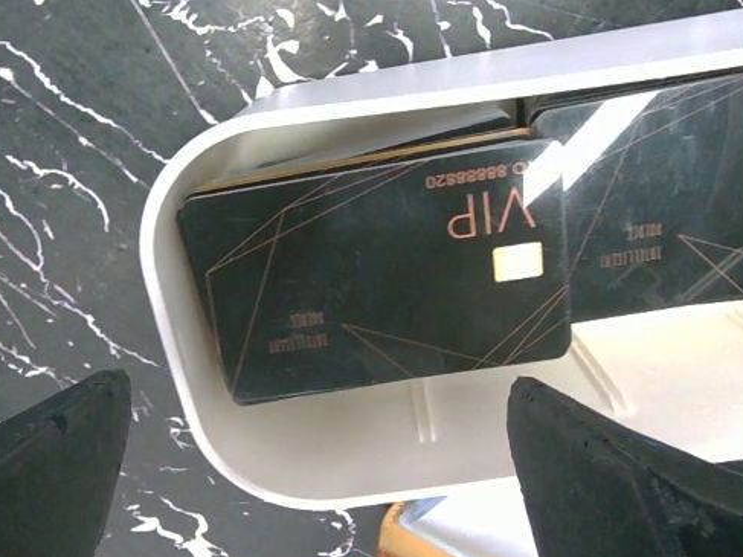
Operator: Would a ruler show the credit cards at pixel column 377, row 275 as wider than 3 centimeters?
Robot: Yes
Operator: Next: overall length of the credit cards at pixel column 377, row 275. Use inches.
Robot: 3.4
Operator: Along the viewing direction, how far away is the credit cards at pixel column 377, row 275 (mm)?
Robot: 155
